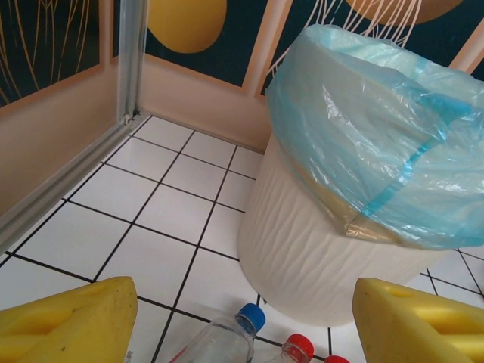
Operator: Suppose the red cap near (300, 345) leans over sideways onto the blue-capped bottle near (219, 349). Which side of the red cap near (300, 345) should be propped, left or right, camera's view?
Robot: Left
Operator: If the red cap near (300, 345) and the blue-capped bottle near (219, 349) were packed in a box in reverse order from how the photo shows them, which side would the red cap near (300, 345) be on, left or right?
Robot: Left
